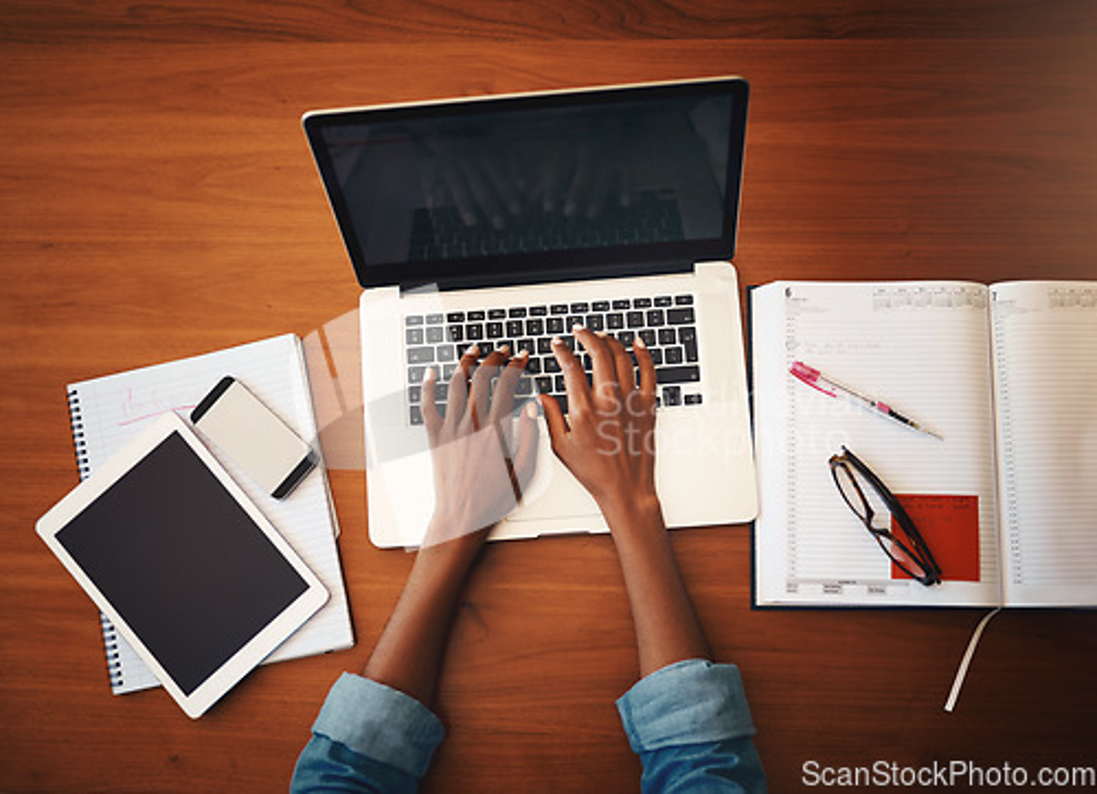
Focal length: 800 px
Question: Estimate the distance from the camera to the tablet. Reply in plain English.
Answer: The tablet lies at roughly 747mm from the camera.

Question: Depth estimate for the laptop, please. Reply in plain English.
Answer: The depth at the laptop is 739mm.

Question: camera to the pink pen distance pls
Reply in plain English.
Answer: From the lens, the pink pen is about 734mm away.

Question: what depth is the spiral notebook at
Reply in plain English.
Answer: The depth at the spiral notebook is 755mm.

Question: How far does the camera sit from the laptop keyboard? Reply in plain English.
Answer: The estimated depth of the laptop keyboard from the camera is 754mm.

